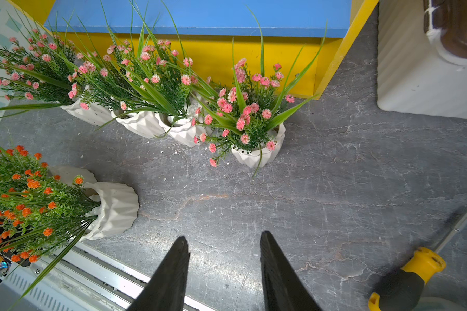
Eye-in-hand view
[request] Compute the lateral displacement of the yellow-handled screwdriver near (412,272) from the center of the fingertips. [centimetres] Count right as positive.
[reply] 24.7
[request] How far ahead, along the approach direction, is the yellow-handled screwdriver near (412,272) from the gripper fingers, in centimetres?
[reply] 7.6
